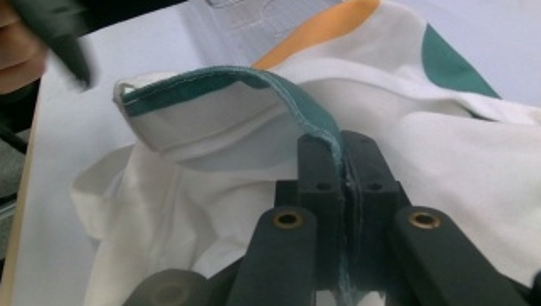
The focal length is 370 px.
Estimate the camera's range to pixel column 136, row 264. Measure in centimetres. 19.8
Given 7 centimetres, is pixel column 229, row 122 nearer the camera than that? no
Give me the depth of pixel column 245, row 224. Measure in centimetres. 18.2
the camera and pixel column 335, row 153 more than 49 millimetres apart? yes
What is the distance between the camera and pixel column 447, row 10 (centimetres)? 34.1
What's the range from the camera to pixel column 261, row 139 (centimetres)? 16.1
